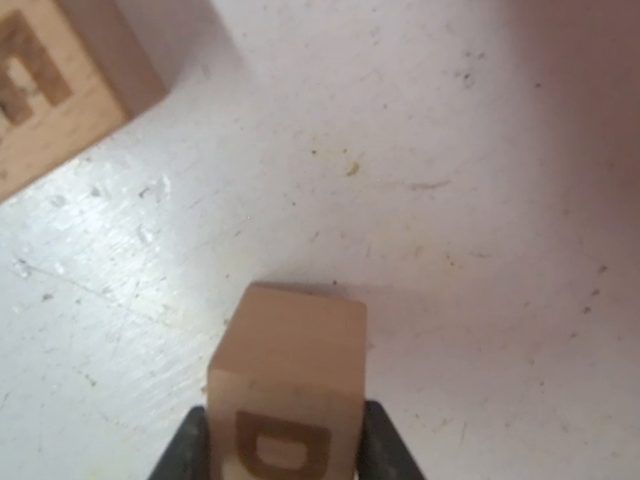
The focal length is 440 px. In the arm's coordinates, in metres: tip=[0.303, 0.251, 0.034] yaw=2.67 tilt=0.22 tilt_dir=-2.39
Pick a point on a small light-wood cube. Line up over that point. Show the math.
Small light-wood cube: pixel (11, 59)
Going straight down, the gripper lands at: (293, 428)
Offset right in the picture ≈ -0.045 m
Offset up in the picture ≈ 0.073 m
Picture right, in the arm's axes = (cos(yaw), sin(yaw)) = (cos(2.67), sin(2.67)) = (-0.891, 0.454)
Picture up, in the arm's axes = (-sin(yaw), cos(yaw)) = (-0.454, -0.891)
Move = offset right × picture right + offset up × picture up = -0.045 × (-0.891, 0.454) + 0.073 × (-0.454, -0.891) = (0.007, -0.085) m
Target = tip + move = (0.303, 0.251) + (0.007, -0.085) = (0.310, 0.166) m
Length of the move = √(0.007² + (-0.085)²) = 0.085 m
Lined up before moving (within 0.02 m)? 0.085 ≥ 0.02, so no
